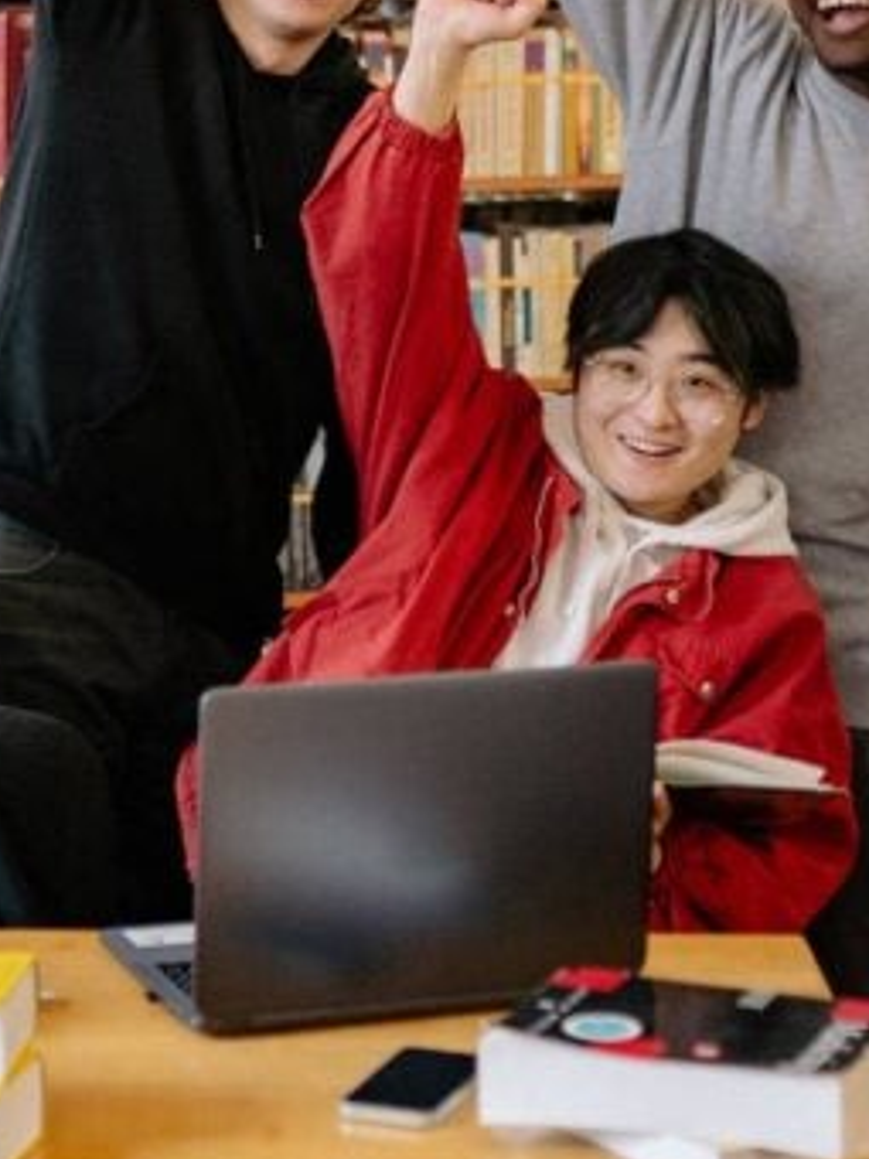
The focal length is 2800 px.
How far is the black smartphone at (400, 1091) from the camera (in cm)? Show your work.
Opposite edges: (353, 1087), (470, 1094)
Physical span across the view ≈ 8.0 cm
Apparent span = √((470 − 353)² + (1094 − 1087)²) = 117 px
Depth = focal length × physical span ÷ apparent span = 2800 × 8.0 ÷ 117 = 191.5 cm
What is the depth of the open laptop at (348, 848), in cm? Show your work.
Opposite edges: (108, 935), (650, 900)
Physical span across the view ≈ 39.0 cm
Apparent span = √((650 − 108)² + (935 − 900)²) = 543 px
Depth = focal length × physical span ÷ apparent span = 2800 × 39.0 ÷ 543 = 201.1 cm
